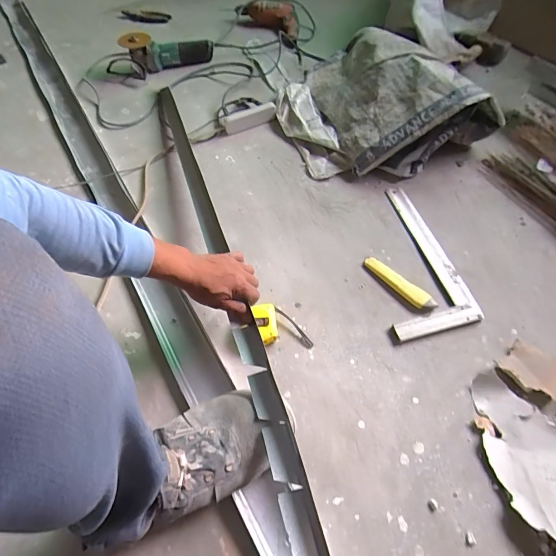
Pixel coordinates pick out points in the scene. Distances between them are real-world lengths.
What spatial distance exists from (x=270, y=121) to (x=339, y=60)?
277 millimetres

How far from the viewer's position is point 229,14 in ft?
4.447

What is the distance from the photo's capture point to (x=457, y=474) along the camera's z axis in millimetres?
511

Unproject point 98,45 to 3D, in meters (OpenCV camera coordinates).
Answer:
(-0.672, -0.869, 1.305)

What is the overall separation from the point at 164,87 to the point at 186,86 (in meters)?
0.072

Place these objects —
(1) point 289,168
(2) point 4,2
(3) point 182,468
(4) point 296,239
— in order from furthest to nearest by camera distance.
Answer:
(2) point 4,2
(1) point 289,168
(4) point 296,239
(3) point 182,468

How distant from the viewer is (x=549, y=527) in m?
0.449

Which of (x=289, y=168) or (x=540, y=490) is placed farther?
(x=289, y=168)

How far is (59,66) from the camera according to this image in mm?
1202

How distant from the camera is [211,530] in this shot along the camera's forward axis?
488mm

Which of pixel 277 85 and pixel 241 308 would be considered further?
pixel 277 85

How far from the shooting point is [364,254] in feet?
2.370

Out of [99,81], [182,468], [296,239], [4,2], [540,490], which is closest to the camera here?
[182,468]

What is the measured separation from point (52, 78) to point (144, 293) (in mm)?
984

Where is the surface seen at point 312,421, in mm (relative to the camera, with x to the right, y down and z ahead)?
(55, 231, 559)

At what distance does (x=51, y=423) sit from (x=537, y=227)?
0.879 meters

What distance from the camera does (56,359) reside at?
0.503ft

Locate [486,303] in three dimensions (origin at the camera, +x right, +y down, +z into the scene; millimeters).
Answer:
(392, 47, 656)

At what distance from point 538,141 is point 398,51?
39.8 centimetres

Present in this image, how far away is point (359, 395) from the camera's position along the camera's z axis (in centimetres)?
57.5

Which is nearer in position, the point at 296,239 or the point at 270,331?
the point at 270,331

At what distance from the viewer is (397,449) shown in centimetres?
53.3

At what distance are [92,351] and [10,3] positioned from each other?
6.904 feet
